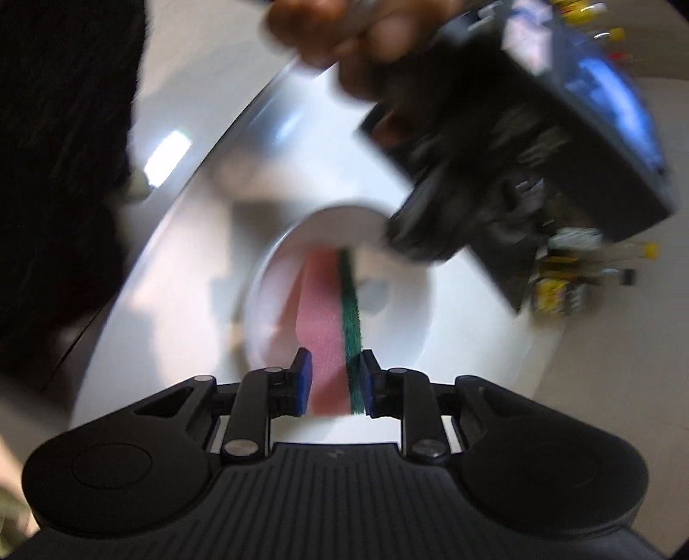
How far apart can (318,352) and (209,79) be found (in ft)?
3.403

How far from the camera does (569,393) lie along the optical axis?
1.514ft

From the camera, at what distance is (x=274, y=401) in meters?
0.093

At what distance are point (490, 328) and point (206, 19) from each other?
1.251 metres

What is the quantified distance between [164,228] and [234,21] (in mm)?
1100

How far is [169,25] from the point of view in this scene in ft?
2.381

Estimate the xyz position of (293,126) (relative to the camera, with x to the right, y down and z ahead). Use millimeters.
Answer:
(-38, -129, 252)

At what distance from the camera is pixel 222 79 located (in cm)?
84.6

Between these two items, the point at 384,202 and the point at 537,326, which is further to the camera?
the point at 537,326

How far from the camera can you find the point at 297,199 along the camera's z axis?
0.263m

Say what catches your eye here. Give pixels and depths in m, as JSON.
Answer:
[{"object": "sponge", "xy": [327, 314], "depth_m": 0.153}]

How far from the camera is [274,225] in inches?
10.09

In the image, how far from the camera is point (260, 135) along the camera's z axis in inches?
9.48

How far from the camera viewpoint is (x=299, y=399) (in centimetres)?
9.6

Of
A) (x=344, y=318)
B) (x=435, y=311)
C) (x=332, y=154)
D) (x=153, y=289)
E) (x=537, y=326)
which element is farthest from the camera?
(x=537, y=326)

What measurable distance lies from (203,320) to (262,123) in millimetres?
167

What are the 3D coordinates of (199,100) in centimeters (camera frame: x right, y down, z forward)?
(-42.6, -54.7, 82.1)

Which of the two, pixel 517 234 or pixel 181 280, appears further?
pixel 517 234
